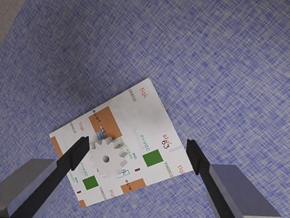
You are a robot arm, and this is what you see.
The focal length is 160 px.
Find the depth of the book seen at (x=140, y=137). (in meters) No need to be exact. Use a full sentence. The z-distance from the camera to the book seen at (x=140, y=137) is 0.23 m.
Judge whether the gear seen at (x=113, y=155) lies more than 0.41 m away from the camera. No
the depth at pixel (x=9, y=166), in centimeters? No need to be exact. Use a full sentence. The depth of pixel (x=9, y=166) is 34 cm.
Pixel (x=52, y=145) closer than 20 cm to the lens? No
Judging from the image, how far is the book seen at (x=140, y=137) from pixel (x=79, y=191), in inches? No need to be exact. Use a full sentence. The distance from the book seen at (x=140, y=137) to pixel (x=79, y=191) is 6 in.
